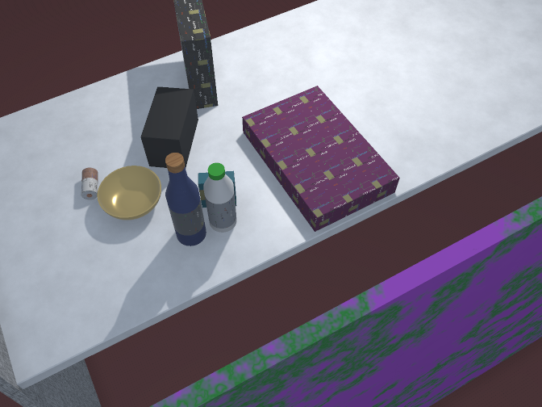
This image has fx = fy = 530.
Input: Find the distance between the battery located at (89, 183) and the bottle located at (184, 203).
Output: 28.0 cm
Input: Could you figure out which of the bottle located at (184, 203) and the box located at (197, 51) is farther away?
Output: the box
Input: From the camera, how far is the bowl located at (129, 192)?
Output: 111.2 cm
Input: Let me know whether the battery located at (89, 183) is farther from the camera than 80 cm. Write 1 for yes and 0 for no.
Output: 1
Input: Measure the straight-line distance from pixel (188, 118) to the box located at (197, 51).
Output: 14.1 cm
